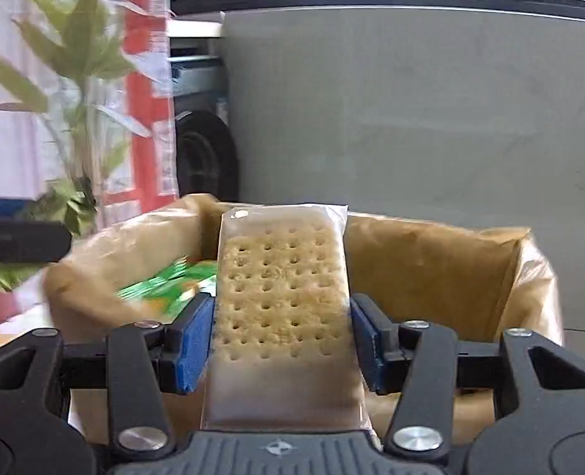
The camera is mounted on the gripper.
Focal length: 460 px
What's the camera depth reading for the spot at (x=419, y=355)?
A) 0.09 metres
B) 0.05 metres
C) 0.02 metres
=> A) 0.09 metres
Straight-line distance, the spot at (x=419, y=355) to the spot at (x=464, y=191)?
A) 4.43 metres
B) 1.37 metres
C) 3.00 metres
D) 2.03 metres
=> B) 1.37 metres
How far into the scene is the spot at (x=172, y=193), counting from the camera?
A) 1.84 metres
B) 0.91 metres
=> B) 0.91 metres
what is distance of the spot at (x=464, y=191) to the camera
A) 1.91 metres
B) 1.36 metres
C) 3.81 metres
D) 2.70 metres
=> B) 1.36 metres
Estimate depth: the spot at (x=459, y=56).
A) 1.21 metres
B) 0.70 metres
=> A) 1.21 metres
